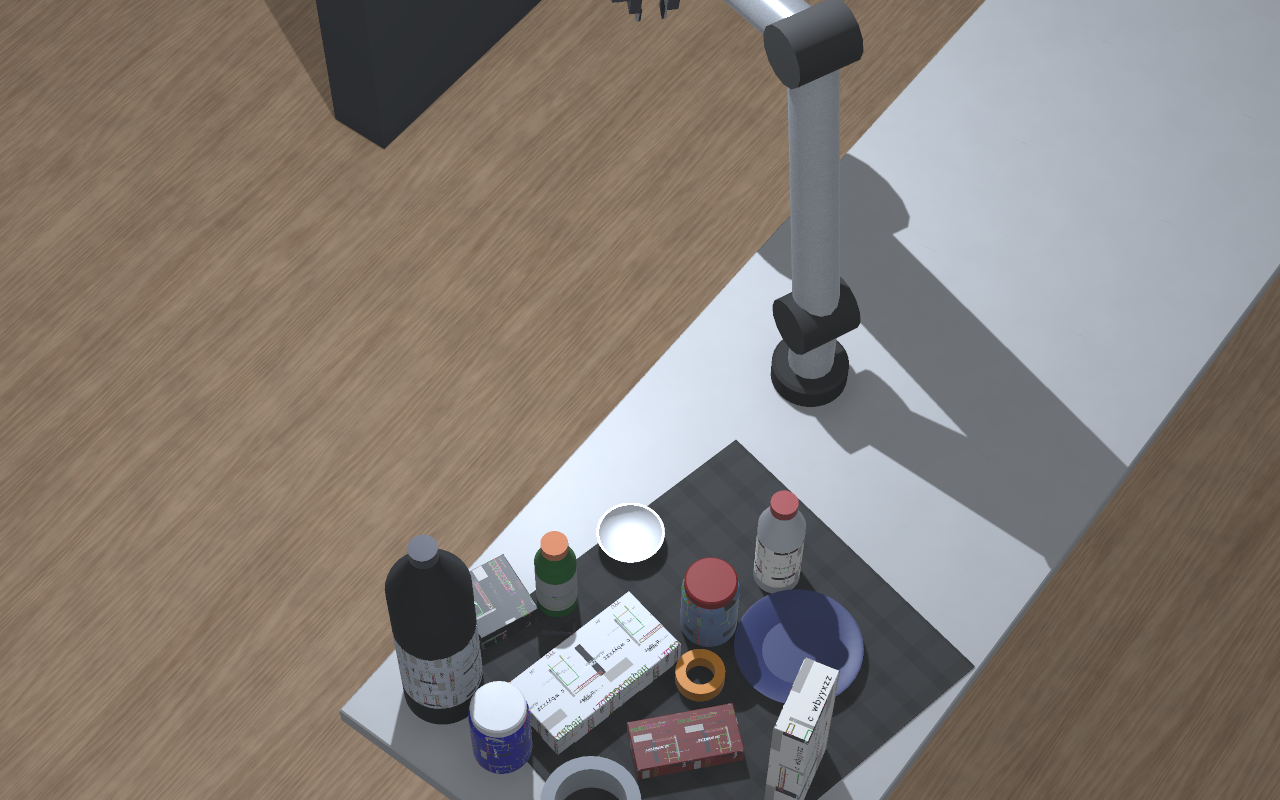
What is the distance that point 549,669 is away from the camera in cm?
243.7

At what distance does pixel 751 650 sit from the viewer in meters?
2.481

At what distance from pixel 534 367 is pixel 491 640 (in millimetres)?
1077

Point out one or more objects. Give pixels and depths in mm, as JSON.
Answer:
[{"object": "box", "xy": [685, 741], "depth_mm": 2406}, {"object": "jar", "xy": [500, 727], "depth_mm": 2326}]

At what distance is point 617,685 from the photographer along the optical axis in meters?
2.427

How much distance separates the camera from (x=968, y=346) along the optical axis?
2.720m

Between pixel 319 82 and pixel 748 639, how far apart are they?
5.577 ft

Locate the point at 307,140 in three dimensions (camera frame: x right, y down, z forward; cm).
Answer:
(-55.4, -43.2, 376.1)

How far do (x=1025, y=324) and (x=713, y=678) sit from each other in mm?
622

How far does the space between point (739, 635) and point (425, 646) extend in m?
0.383

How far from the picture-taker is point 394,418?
11.357 feet

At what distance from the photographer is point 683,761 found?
7.852 feet

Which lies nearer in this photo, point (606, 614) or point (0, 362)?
point (606, 614)

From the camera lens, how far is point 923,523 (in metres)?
2.585

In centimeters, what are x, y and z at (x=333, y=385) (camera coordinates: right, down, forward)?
(-47.5, -2.2, 349.4)

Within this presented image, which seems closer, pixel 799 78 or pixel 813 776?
pixel 799 78

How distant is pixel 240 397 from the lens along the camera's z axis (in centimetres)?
348.1
